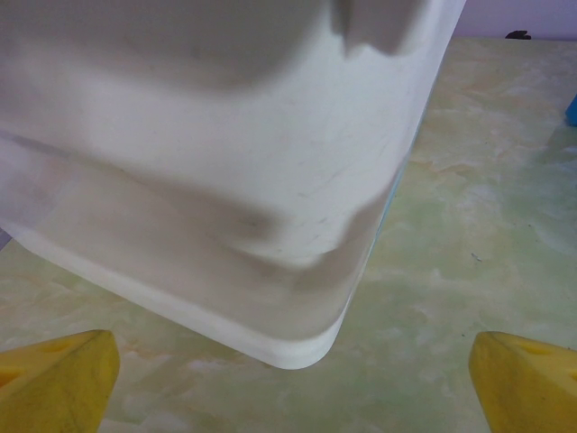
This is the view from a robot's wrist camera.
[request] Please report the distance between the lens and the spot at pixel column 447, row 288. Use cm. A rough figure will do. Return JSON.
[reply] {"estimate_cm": 18}
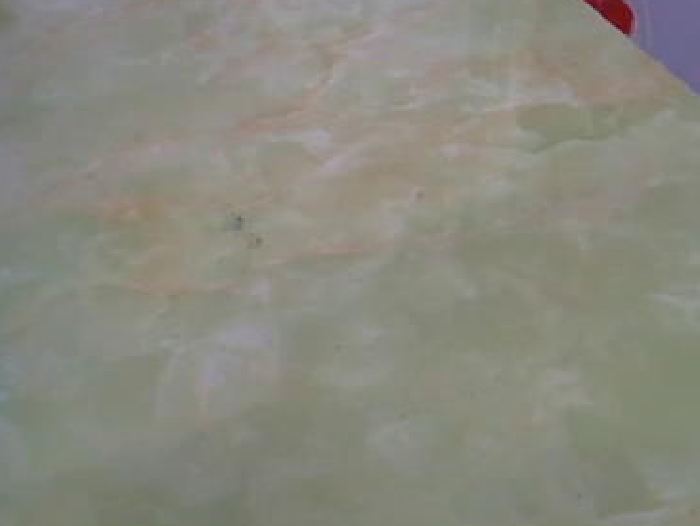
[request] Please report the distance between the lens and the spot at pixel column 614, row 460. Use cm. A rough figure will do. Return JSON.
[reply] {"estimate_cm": 18}
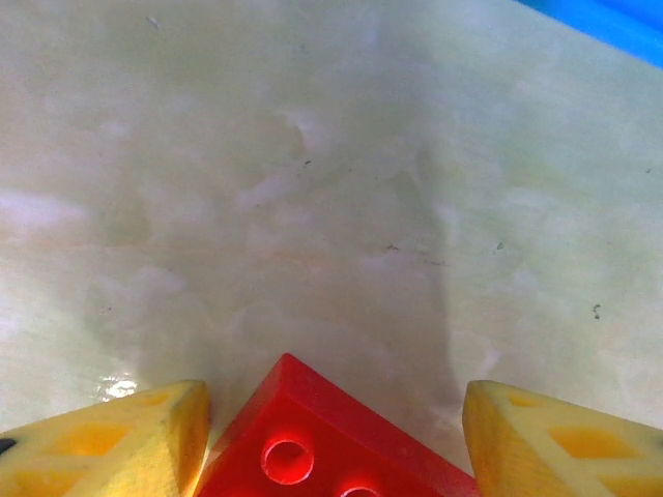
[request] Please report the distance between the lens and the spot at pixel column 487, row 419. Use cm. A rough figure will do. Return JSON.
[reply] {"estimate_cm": 8}
